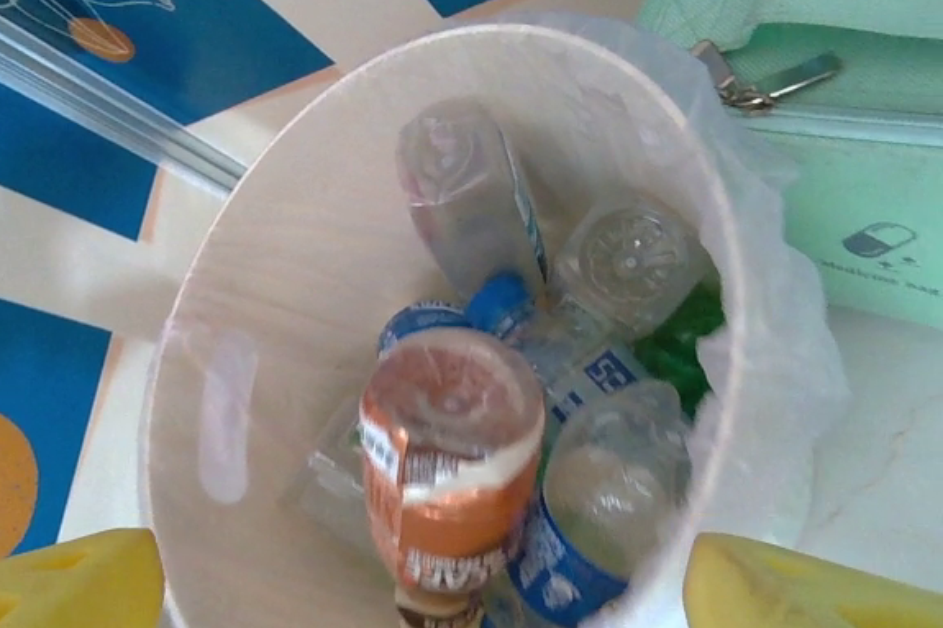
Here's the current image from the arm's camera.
* **finger alignment to the bag located at (842, 13):** Right 5.4 in; up 2.8 in.
* **the bin located at (310, 258) left-right offset from the fingertips:** Left 2.4 in.
* **remaining stroke from fingertips to the bin located at (310, 258):** 10.4 in.
* **approach-axis distance from the fingertips to the bag located at (842, 13):** 6.6 in.
